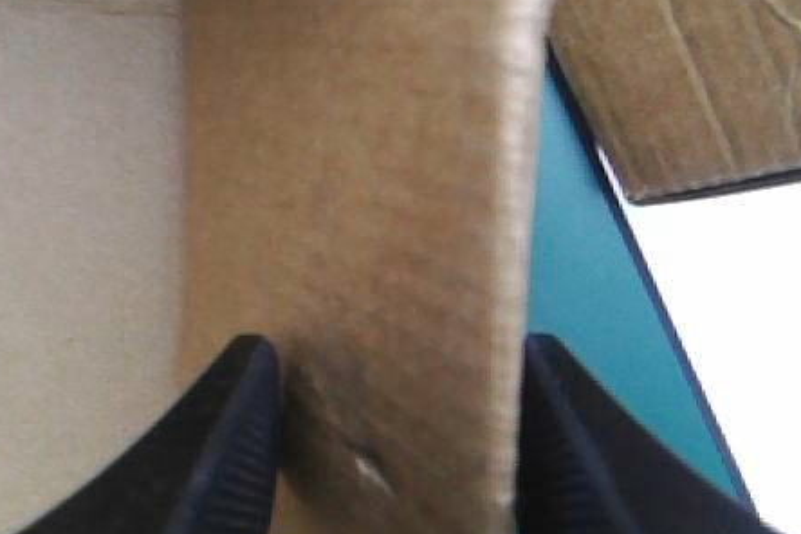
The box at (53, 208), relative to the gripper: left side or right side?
Left

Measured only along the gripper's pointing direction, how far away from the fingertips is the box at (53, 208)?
63 millimetres

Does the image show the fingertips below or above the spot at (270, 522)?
Above

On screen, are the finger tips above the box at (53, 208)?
No

